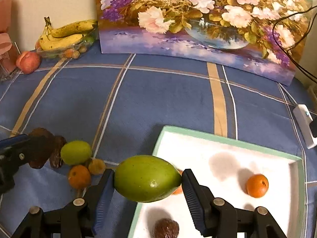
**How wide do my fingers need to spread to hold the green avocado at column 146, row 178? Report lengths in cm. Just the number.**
3

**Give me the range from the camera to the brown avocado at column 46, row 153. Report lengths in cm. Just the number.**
12

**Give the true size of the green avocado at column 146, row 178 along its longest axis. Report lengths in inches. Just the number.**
2

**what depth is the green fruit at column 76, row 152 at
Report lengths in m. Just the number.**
0.21

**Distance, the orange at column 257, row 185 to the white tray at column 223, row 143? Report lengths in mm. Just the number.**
87

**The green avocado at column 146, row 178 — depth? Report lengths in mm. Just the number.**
100

